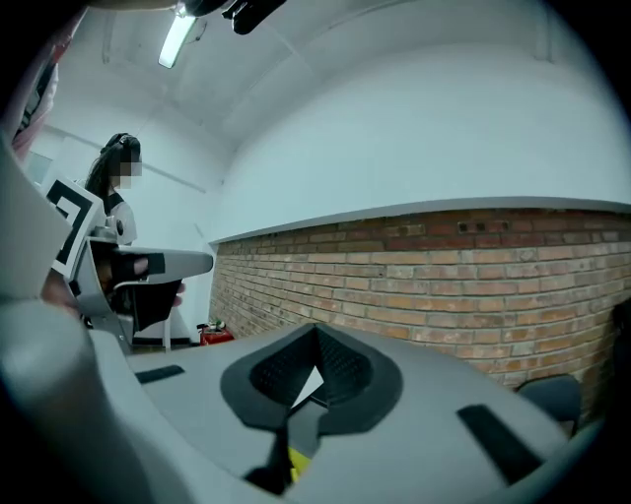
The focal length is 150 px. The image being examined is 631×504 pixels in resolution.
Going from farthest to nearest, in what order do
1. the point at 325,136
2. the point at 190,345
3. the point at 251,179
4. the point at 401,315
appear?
the point at 190,345 → the point at 251,179 → the point at 325,136 → the point at 401,315

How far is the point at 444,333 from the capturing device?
38.7 cm

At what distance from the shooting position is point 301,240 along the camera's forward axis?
2.936 ft

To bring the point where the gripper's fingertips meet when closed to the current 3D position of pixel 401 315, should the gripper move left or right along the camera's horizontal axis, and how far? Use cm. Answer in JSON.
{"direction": "right", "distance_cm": 33.9}

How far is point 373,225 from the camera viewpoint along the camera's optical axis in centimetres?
65.1

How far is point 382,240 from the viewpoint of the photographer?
0.612 meters

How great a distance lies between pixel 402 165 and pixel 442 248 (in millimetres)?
350

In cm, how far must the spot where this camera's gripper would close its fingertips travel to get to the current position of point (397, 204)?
51.5

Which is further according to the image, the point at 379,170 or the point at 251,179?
the point at 251,179

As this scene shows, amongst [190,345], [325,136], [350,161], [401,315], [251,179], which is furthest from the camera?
[190,345]

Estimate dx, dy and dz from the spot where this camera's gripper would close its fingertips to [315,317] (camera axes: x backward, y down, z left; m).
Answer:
(-0.608, 0.291, -0.006)

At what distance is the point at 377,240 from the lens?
0.625 metres

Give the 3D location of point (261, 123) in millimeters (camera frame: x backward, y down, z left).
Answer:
(-1641, -1773, 748)

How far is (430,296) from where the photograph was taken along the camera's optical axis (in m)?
0.452

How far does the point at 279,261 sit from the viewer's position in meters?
0.969

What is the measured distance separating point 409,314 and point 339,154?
79.6cm

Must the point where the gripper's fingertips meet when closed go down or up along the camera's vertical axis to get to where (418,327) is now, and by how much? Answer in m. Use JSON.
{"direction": "down", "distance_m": 0.235}

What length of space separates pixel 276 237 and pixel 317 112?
1.027 m

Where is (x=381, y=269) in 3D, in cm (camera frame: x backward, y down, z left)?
(-58.9, 8.2, -27.6)

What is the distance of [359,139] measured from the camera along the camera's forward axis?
0.625m

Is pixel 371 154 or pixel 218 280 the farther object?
pixel 218 280

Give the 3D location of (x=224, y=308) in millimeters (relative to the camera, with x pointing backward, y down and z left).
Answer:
(-1323, 603, 929)

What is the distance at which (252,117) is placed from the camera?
1.537 m

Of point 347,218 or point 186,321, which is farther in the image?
point 186,321

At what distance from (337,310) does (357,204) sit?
477 millimetres

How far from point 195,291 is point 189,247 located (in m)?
0.561

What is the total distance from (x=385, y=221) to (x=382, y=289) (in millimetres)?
296
